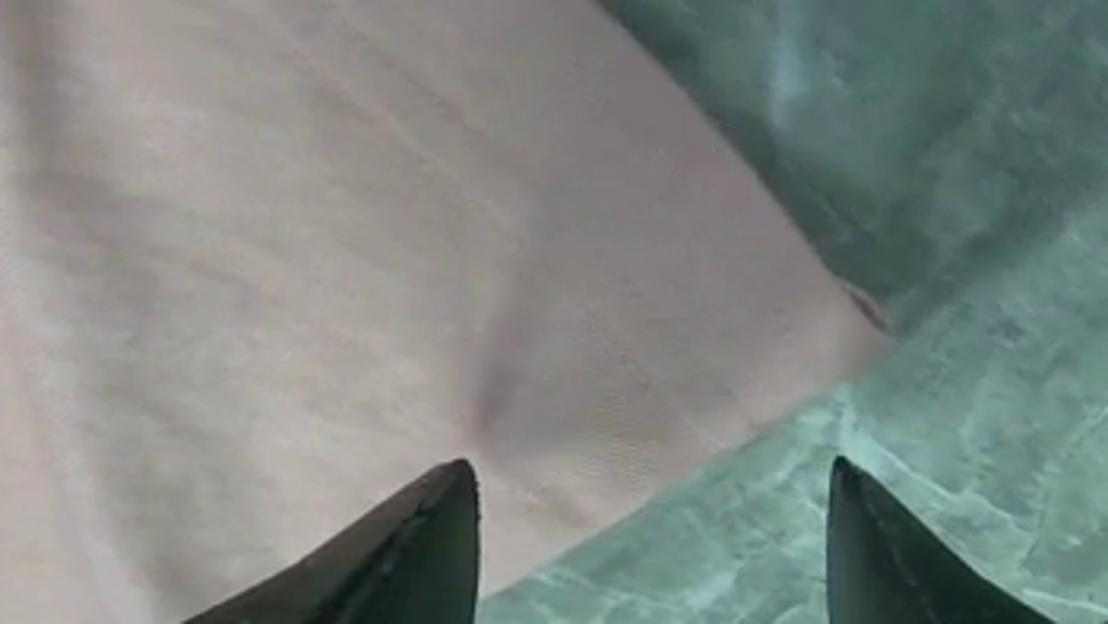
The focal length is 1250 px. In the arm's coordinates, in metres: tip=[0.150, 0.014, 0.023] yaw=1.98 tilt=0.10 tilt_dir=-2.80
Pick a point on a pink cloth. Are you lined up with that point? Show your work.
Pink cloth: pixel (156, 175)
Going straight down, the gripper lands at: (652, 397)
Error right in the image: about -0.053 m
Error up in the image: about 0.037 m
Image right, in the arm's axes = (cos(yaw), sin(yaw)) = (cos(1.98), sin(1.98)) = (-0.398, 0.917)
Image up, in the arm's axes = (-sin(yaw), cos(yaw)) = (-0.917, -0.398)
Move = error right * image right + error up * image up = -0.053 * (-0.398, 0.917) + 0.037 * (-0.917, -0.398) = (-0.013, -0.063) m
Target = tip + move = (0.150, 0.014) + (-0.013, -0.063) = (0.137, -0.049) m
Length of the move = sqrt((-0.013)^2 + (-0.063)^2) = 0.064 m
Lined up (within 0.02 m)? 0.064 >= 0.02, so no
